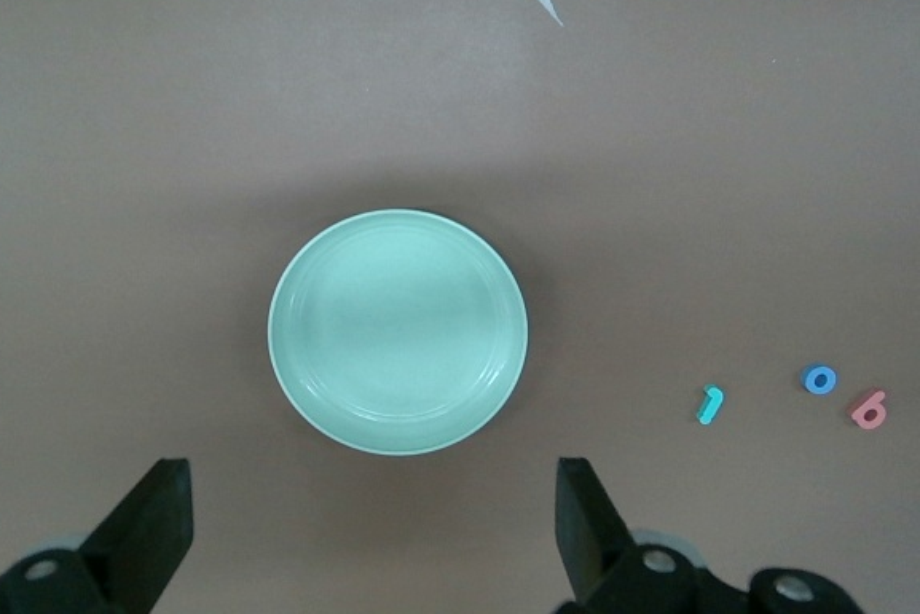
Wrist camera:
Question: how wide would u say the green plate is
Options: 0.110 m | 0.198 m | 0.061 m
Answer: 0.198 m

